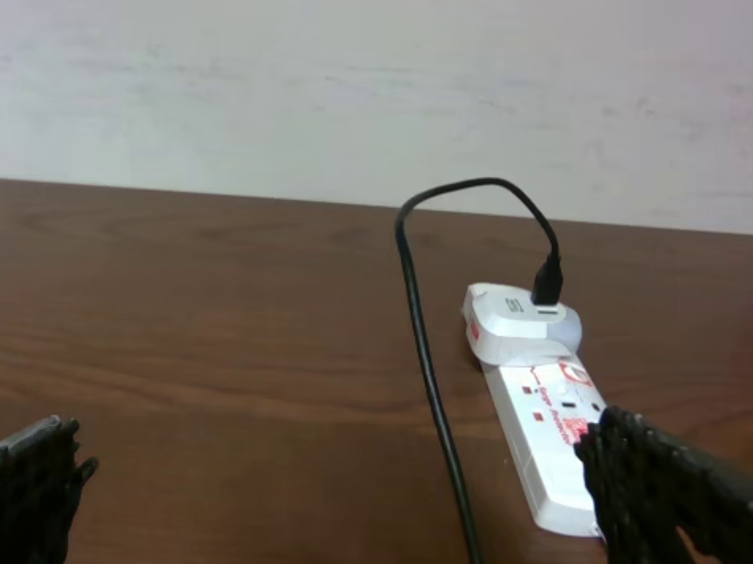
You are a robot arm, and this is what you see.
Along the tool's pointing axis, how far past the tip is the white adapter seen at (523, 335)?
[a] 0.33 m [b] 0.21 m
b

How far laterally do the gripper fingers have to travel to be aligned with the white adapter seen at (523, 335)?
[a] 0.13 m to the right [b] 0.13 m to the left
a

